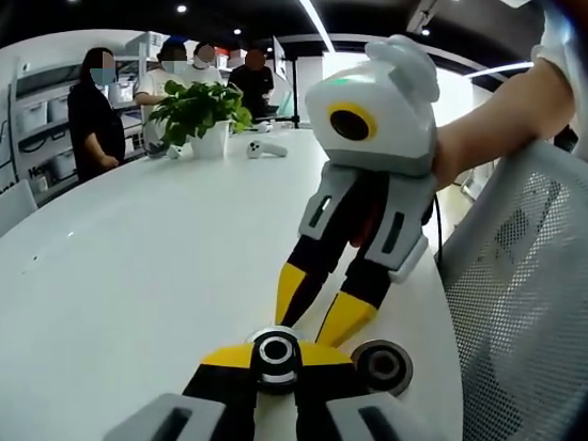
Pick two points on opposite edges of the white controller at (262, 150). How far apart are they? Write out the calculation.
Real size: about 12.3 cm
Edge pixels: (247, 150), (287, 150)
Size in the image = 287 - 247 = 40 px
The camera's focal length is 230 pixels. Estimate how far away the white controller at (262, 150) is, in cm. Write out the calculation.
Depth = focal length * real size / size in the image = 230 * 12.3 / 40 = 70.7 cm
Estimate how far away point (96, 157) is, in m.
0.822
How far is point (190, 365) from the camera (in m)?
0.127
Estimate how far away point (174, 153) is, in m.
0.789
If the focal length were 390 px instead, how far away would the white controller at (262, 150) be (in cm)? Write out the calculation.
Depth = focal length * real size / size in the image = 390 * 12.3 / 40 = 119.9 cm
